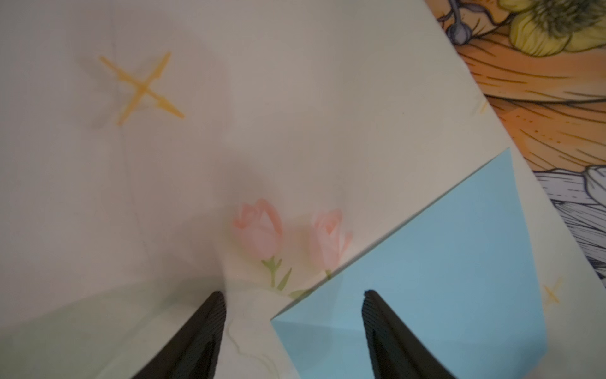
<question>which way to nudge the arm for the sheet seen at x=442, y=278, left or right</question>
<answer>Right</answer>
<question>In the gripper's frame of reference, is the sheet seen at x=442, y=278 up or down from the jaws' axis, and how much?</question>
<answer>Down by 31 millimeters</answer>
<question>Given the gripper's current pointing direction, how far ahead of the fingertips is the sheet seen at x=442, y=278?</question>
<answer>~39 millimeters</answer>
